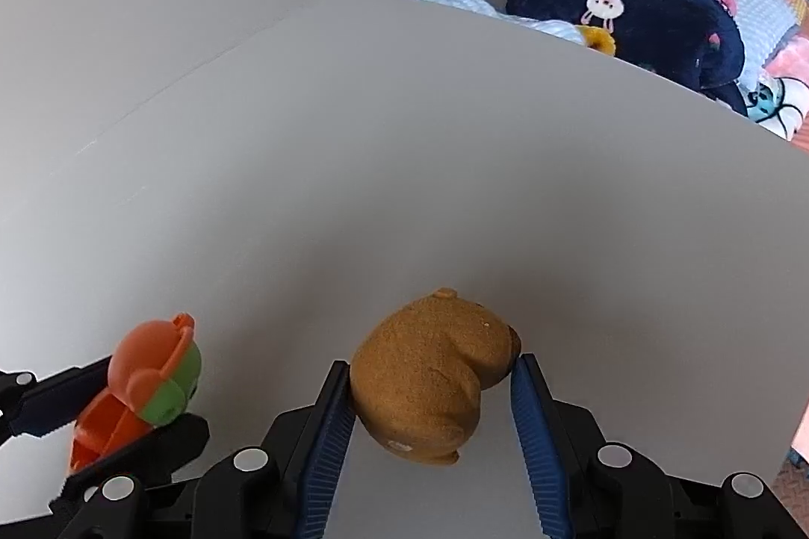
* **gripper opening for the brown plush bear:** 32 mm
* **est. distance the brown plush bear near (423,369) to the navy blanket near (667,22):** 447 mm
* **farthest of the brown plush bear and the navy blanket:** the navy blanket
